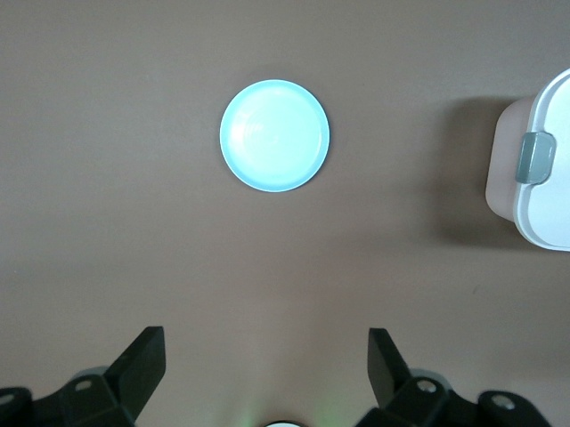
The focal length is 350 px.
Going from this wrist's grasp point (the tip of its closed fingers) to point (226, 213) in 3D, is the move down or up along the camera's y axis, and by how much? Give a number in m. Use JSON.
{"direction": "up", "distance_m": 0.070}

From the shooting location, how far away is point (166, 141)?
1.993ft

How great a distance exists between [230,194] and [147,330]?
48.0 centimetres

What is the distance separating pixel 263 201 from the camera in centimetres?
61.9

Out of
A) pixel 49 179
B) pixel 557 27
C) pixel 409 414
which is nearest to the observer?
pixel 409 414

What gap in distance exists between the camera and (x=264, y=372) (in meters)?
0.681

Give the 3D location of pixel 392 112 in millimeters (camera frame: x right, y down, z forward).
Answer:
(177, -178, 582)

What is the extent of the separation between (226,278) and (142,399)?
529 millimetres

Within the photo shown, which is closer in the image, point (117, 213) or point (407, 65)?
point (407, 65)

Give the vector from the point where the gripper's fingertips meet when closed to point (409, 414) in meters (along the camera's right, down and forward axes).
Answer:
(0.042, -0.011, -0.075)

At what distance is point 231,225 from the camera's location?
0.630m

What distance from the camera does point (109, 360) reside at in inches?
27.26

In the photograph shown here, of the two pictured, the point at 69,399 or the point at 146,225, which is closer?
the point at 69,399

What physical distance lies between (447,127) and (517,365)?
47.3 centimetres

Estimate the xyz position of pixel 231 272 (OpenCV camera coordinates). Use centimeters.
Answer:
(-10.6, 10.4, 64.6)

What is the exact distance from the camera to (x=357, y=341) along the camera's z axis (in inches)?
25.99

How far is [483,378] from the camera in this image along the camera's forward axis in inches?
26.10

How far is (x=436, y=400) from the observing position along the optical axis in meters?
0.098

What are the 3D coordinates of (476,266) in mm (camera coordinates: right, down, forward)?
(344, 89, 623)

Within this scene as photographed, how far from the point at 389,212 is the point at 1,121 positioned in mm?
712

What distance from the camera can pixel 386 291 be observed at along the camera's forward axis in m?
0.639

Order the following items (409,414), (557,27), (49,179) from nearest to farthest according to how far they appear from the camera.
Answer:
1. (409,414)
2. (557,27)
3. (49,179)

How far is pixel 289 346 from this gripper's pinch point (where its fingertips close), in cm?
53.9

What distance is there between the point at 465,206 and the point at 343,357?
361mm

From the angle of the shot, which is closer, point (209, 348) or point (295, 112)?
point (295, 112)

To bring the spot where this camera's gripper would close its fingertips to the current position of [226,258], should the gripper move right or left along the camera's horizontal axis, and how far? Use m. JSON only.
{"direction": "left", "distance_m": 0.103}

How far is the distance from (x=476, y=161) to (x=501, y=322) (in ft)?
1.009
